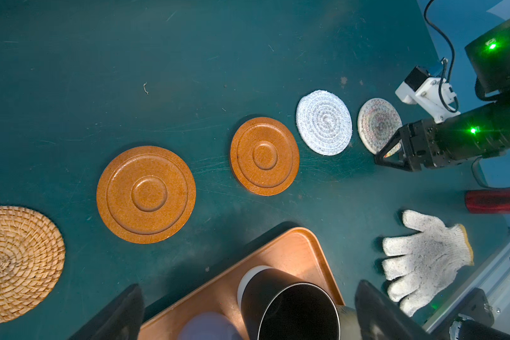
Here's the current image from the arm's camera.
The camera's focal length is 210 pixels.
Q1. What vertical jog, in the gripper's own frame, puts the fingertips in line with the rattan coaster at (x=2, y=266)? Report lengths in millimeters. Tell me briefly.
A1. Go 87 mm down.

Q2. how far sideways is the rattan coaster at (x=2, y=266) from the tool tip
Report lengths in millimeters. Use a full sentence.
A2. Centering the tool tip on the rattan coaster at (x=2, y=266) calls for a sideways translation of 243 mm to the left.

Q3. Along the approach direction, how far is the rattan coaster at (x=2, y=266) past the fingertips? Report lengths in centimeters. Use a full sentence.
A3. The approach depth from the fingertips to the rattan coaster at (x=2, y=266) is about 8.9 cm.

